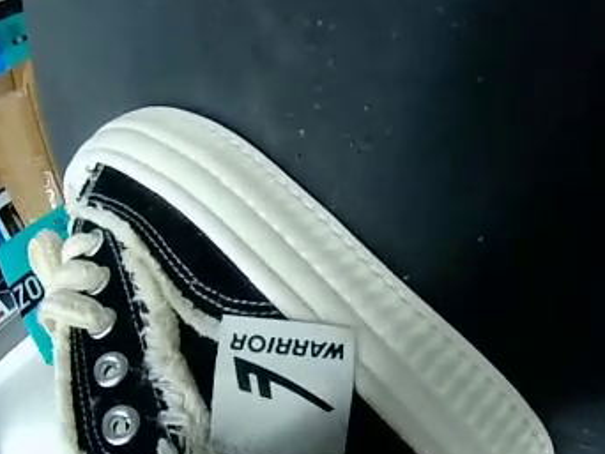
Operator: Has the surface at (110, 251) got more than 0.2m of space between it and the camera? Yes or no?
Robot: No
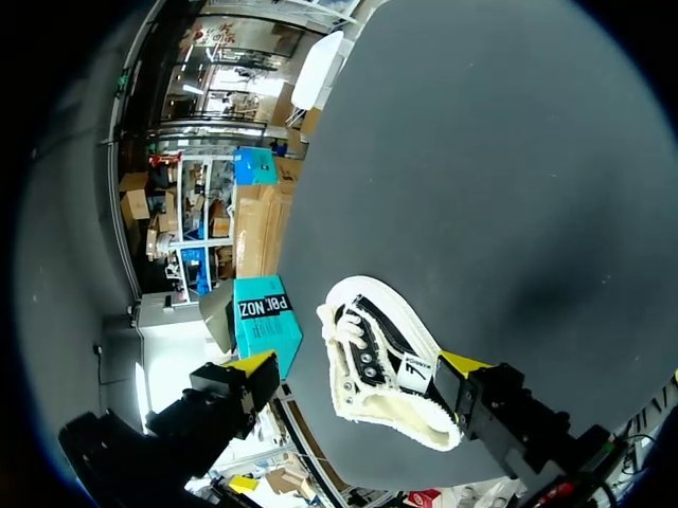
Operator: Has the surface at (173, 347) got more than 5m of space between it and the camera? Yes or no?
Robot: No
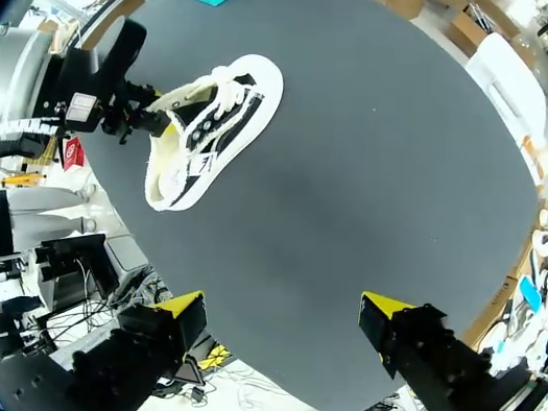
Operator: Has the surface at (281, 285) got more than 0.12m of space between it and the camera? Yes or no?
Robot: Yes
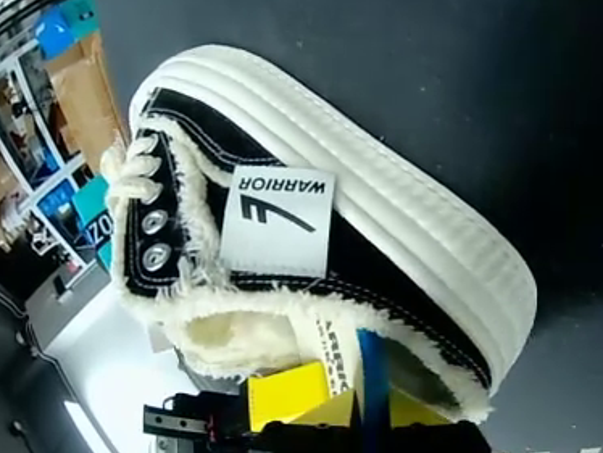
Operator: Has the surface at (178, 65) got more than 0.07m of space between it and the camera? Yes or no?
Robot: Yes
